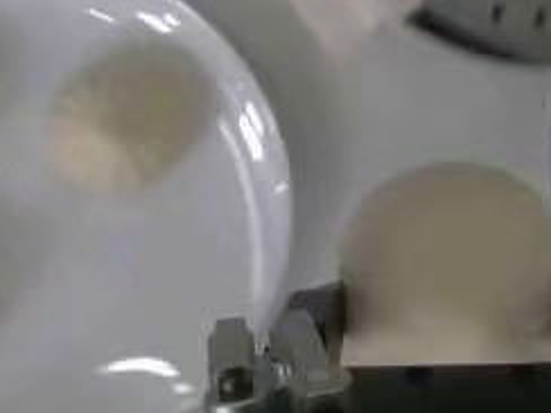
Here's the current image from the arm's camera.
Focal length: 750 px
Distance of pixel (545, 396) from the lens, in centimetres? Close to 15.3 centimetres.
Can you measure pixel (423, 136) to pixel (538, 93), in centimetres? About 9.5 centimetres apart.
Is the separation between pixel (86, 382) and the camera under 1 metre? Yes.
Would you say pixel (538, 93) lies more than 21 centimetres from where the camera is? Yes.
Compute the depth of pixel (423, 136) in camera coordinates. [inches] 20.5 inches from the camera.
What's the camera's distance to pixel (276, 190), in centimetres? Close to 49.0 centimetres.
